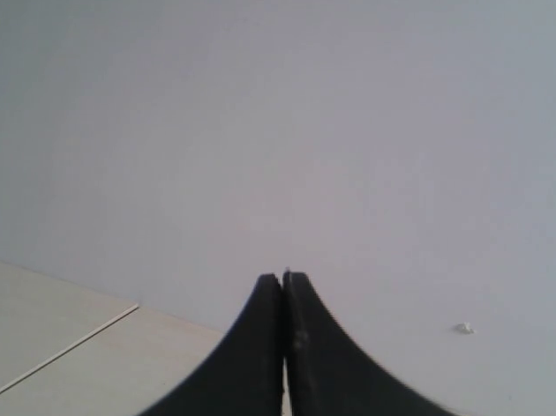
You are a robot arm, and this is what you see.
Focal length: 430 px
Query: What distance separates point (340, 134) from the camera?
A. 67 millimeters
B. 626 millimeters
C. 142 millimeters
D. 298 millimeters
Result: B
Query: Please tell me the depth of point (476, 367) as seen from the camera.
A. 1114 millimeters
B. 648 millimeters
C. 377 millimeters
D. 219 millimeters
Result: B
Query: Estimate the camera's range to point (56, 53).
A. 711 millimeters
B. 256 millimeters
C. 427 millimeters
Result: A
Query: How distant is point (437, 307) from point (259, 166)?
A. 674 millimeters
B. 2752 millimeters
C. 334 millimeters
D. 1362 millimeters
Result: C
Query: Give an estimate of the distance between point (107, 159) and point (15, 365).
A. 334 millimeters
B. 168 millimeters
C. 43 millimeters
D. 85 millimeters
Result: A
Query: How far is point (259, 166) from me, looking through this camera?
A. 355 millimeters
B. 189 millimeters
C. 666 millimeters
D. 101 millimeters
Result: C
